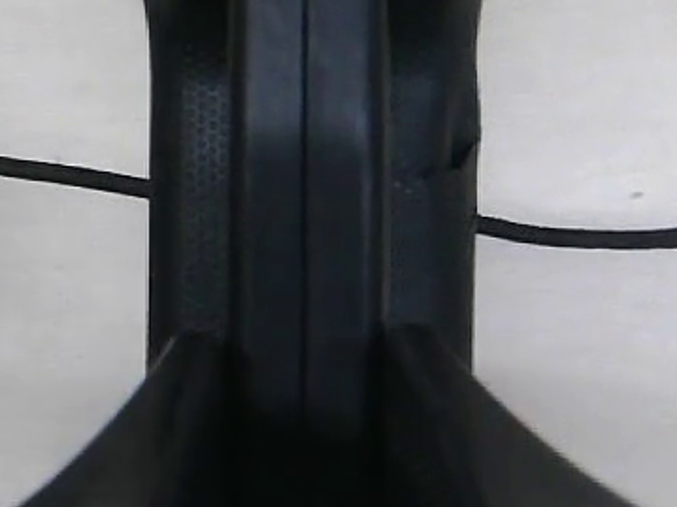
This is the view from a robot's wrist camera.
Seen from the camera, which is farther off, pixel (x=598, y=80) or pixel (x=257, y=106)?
Farther: pixel (x=598, y=80)
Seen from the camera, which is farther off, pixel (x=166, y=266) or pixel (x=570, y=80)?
Farther: pixel (x=570, y=80)
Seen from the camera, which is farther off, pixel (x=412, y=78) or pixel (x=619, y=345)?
Farther: pixel (x=619, y=345)
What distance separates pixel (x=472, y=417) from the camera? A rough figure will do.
Roughly 0.09 metres.
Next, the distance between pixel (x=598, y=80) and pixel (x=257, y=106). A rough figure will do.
About 0.23 metres apart.
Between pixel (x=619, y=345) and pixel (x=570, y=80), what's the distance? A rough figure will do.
That's roughly 0.09 metres.
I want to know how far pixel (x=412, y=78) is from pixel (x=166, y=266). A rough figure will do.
I get 0.05 metres.
